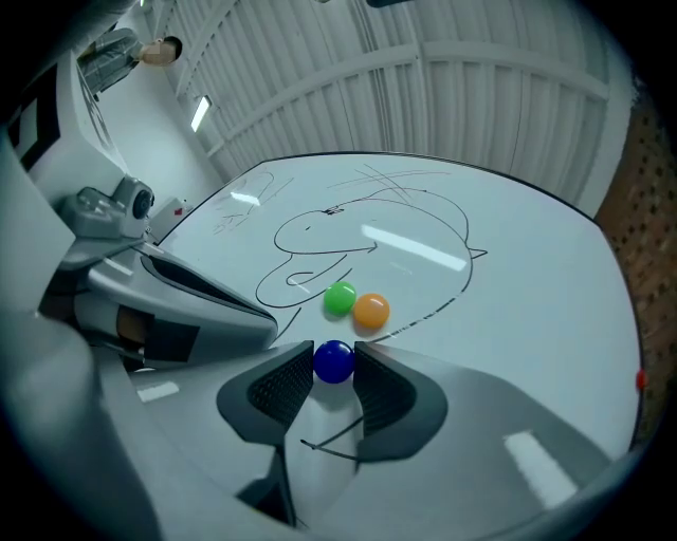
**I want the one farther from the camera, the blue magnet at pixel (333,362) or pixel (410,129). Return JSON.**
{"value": "pixel (410,129)"}

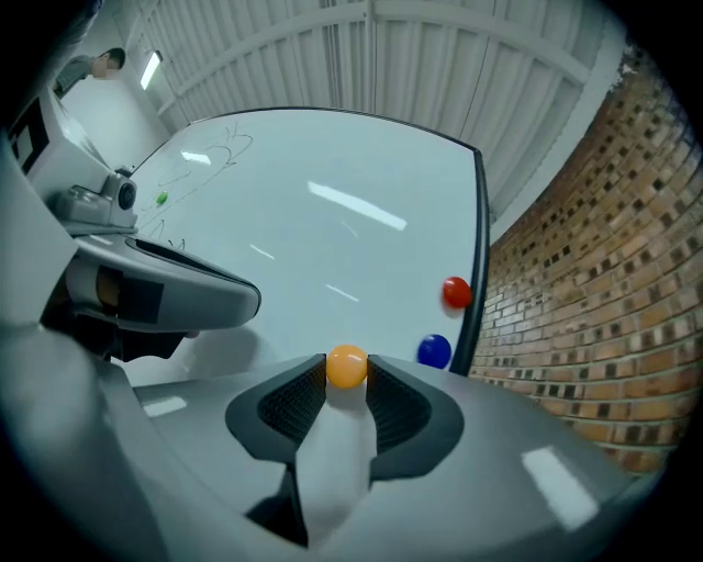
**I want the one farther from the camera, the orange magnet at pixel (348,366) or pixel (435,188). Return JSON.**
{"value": "pixel (435,188)"}

